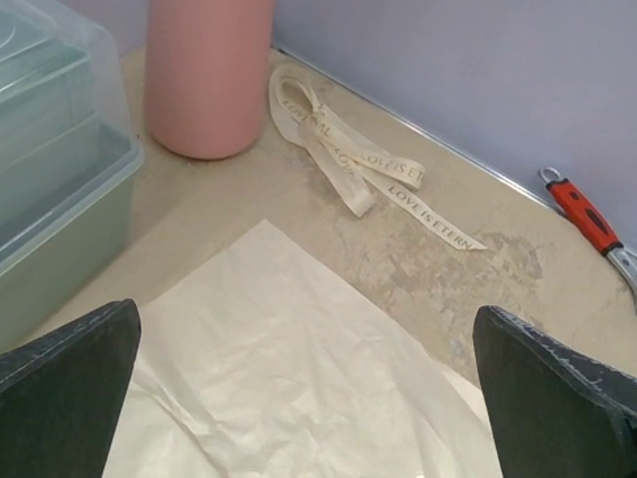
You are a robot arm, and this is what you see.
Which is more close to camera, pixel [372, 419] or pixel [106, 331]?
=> pixel [106, 331]
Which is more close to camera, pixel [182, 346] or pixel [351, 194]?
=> pixel [182, 346]
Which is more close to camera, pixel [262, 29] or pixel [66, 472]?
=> pixel [66, 472]
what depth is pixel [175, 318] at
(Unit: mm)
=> 472
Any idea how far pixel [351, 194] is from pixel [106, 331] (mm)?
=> 467
